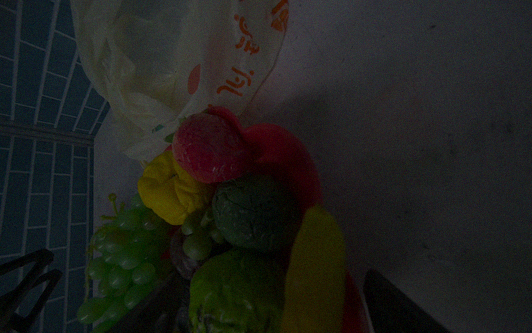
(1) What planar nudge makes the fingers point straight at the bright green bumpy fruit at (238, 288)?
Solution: 1.6cm to the left, 1.2cm down
